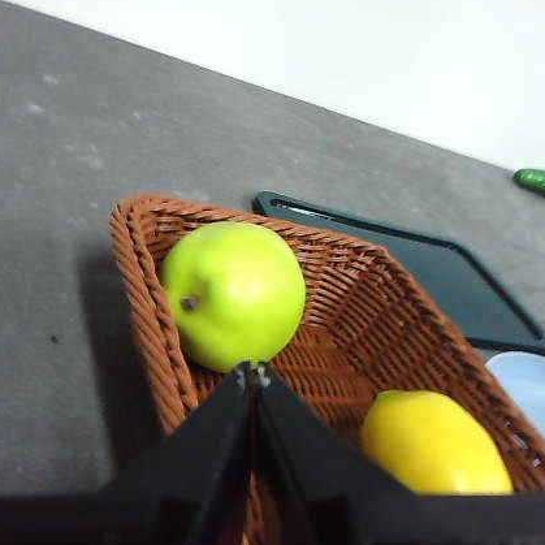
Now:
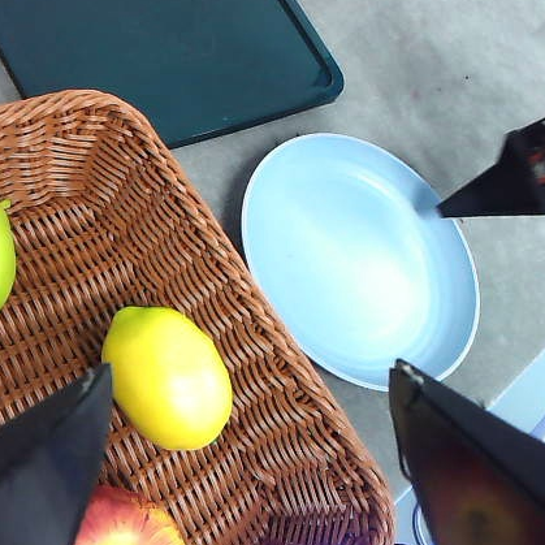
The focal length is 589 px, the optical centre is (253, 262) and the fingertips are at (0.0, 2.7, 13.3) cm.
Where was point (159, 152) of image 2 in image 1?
[418, 291]
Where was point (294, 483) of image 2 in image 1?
out of view
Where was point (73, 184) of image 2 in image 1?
[326, 317]
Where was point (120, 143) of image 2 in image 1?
[379, 284]
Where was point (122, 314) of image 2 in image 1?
[389, 395]
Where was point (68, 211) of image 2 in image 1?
[318, 337]
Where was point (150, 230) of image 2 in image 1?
[399, 360]
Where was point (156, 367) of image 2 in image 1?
[435, 429]
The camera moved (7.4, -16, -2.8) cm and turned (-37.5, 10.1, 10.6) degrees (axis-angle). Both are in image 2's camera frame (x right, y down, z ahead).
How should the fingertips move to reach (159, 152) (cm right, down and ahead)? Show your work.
Match in image 1: (418, 291)
Lens distortion: small
Without the rotation = (418, 291) rotated by (37.5, -10.1, -10.6) degrees = (293, -167)
Shift in y = -167 - 152 = -319 px
Pixels from centre = -167 - 262 = -429 px
Depth = (focal length × move down - pixels from centre × move ahead) / shift = (589 × (-16) - (-429) × (-2.8)) / (-319) = (-9424 - 1201.2) / (-319) = -10625.2 / (-319) = 33.3 cm
Right of the camera = (x - centre x) × depth / focal length = (159 - 253) × 33.3 / 589 = -5.3 cm
Down from the camera = (y - centre y) × depth / focal length = (152 - 262) × 33.3 / 589 = -6.2 cm
From the fingertips = (right, down, depth) - fingertips = (-5.3, -6.2, 33.3) - (0.0, 2.7, 13.3) = (-5.3, -8.9, 20.0) cm
Between the fingers? no
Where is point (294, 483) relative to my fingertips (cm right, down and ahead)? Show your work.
Match in image 1: out of view, so can't triangulate
Depth ≈ 32.3 cm
Right of the camera = (x - centre x) × depth / focal length = (294 - 253) × 32.3 / 589 = 2.2 cm
Down from the camera = (y - centre y) × depth / focal length = (483 - 262) × 32.3 / 589 = 12.1 cm
From the fingertips = (right, down, depth) - fingertips = (2.2, 12.1, 32.3) - (0.0, 2.7, 13.3) = (2.2, 9.4, 19.0) cm
Between the fingers? no
